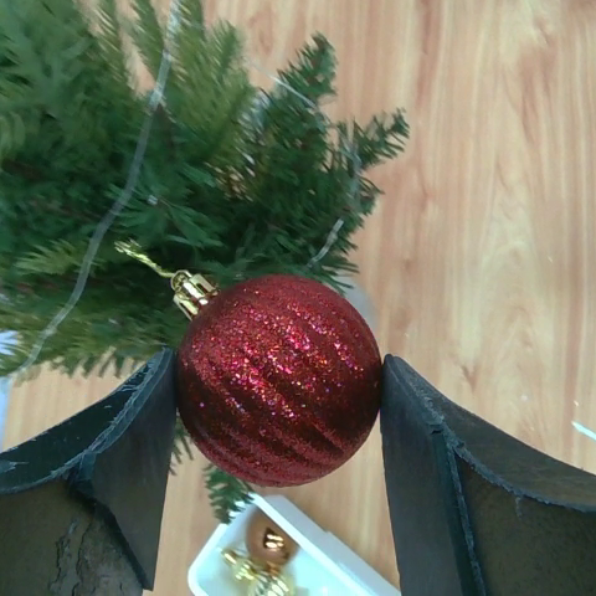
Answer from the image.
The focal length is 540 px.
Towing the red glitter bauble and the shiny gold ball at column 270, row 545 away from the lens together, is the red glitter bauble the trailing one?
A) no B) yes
B) yes
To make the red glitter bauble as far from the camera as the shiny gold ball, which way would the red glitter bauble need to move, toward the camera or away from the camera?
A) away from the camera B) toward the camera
A) away from the camera
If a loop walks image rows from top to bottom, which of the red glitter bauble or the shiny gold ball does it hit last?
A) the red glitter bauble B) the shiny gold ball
B) the shiny gold ball
